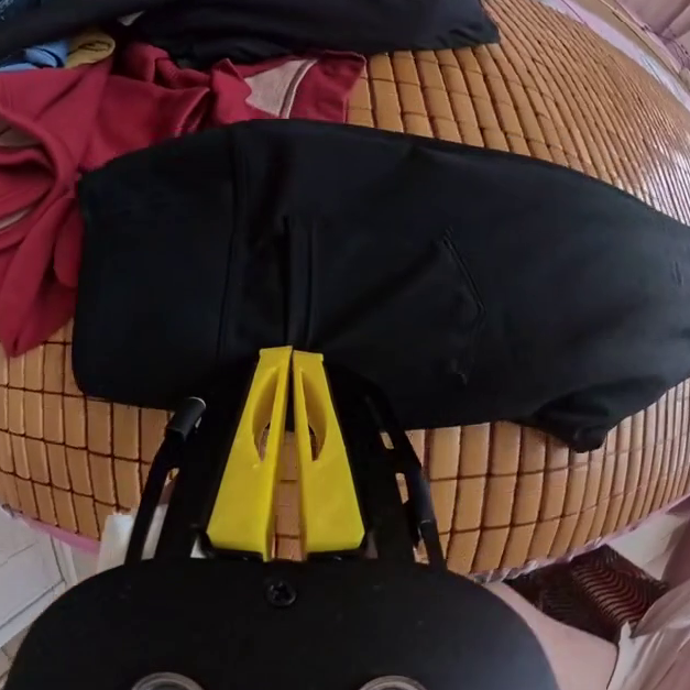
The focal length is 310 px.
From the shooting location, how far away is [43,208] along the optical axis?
0.098 meters

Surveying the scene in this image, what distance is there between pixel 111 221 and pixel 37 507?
0.606ft

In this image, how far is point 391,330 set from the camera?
0.138m

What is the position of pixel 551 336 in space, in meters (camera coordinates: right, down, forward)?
(0.118, -0.005, 0.156)

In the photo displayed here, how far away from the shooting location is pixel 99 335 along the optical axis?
4.69 inches

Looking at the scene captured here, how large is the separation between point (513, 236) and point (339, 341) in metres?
0.115

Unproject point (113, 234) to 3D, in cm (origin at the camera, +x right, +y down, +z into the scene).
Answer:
(-11.2, -5.6, 11.9)

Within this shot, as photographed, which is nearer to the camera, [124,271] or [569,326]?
[124,271]

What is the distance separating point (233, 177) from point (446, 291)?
0.377 ft

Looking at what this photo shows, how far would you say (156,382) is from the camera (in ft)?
0.409

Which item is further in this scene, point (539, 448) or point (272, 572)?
point (539, 448)

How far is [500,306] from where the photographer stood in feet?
0.496

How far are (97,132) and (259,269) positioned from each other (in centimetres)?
13.5

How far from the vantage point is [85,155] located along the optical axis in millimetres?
107

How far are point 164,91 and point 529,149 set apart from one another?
0.238m

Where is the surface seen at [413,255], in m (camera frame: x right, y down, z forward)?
(0.033, -0.042, 0.144)

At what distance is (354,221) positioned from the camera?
0.142m

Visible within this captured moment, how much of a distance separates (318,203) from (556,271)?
14.1 centimetres

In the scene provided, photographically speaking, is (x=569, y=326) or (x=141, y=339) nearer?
(x=141, y=339)

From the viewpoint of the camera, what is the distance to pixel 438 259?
0.478ft

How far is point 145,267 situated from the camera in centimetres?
12.2
